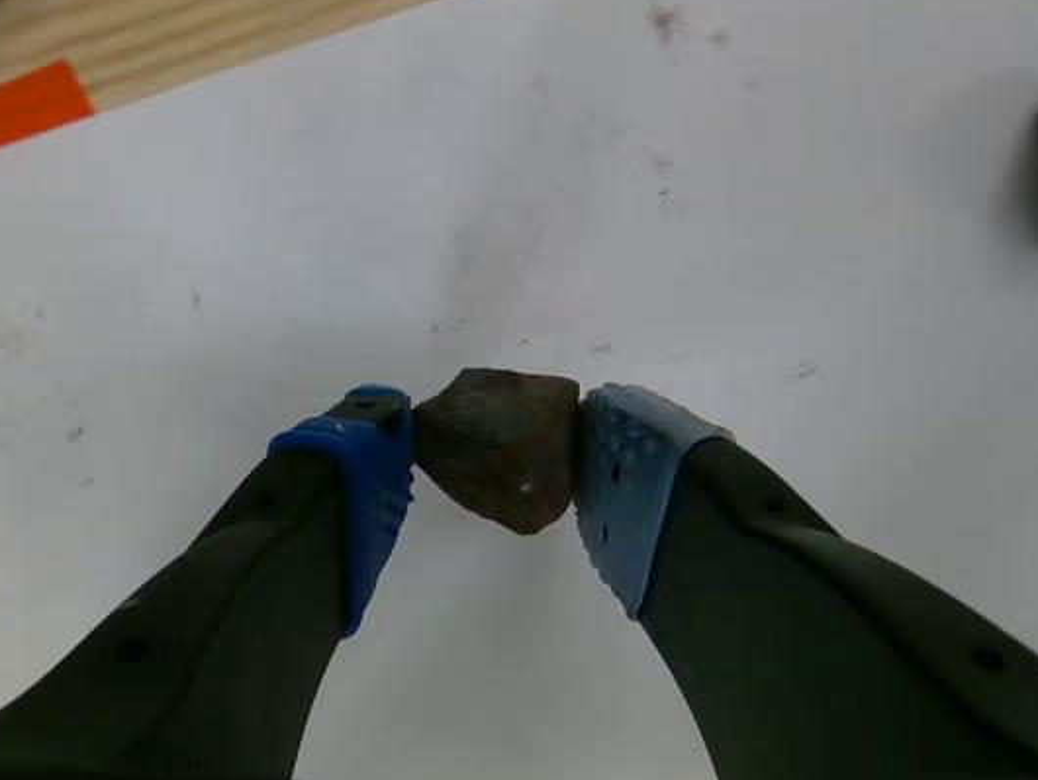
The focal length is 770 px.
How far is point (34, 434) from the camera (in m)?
0.135
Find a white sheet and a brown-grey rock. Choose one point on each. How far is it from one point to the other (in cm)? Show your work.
White sheet: at (733, 204), depth ~ 12.4 cm
Brown-grey rock: at (494, 439), depth ~ 12.2 cm
Offset in the image plane ~ 5.4 cm
Depth offset = 12.4 - 12.2 = 0.2 cm
Distance = sqrt(offset in the image plane**2 + depth offset**2) = sqrt(5.4**2 + 0.2**2) = 5.4 cm
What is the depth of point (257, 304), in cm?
12.8
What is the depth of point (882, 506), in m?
0.148
